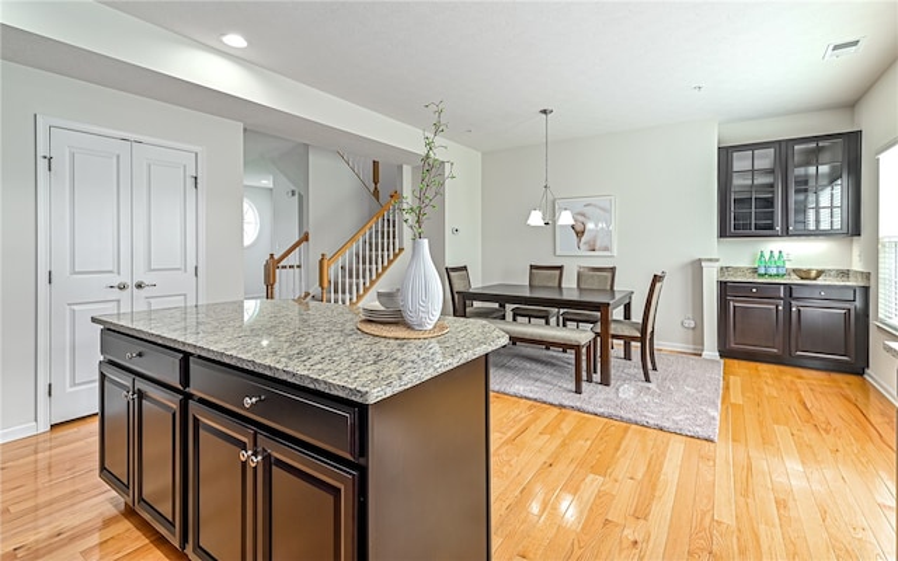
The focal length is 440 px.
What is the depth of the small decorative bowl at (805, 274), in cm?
449.4
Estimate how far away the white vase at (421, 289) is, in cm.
159.1
